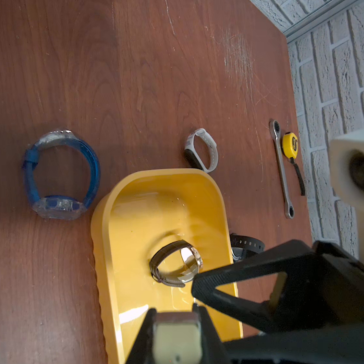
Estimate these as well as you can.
**Question:** Camera distance of the dark-strapped watch located at [176, 265]? No need to be exact.
**Answer:** Its depth is about 0.29 m.

**Question:** How far back from the lens is the blue watch located at [61, 174]? No need to be exact.
**Answer:** I'd say 0.22 m.

**Question:** How much extra distance from the camera does the point at [261, 186] have compared with the point at [0, 53]? No need to be exact.
**Answer:** The gap is 0.28 m.

**Question:** the depth at the point at [92, 352]? No need to be exact.
**Answer:** 0.21 m.

**Question:** The point at [95, 103] — depth? No need to be exact.
**Answer:** Close to 0.25 m.

**Question:** What is the distance between the camera and the point at [259, 164]? No need to be exact.
**Answer:** About 0.48 m from the camera.

**Question:** Find the depth of the point at [80, 63]. No need to be exact.
**Answer:** About 0.25 m from the camera.

**Question:** Please compute the straight-line distance between the dark-strapped watch located at [176, 265] and the point at [0, 53]. No need to be exact.
**Answer:** It's about 0.28 m.

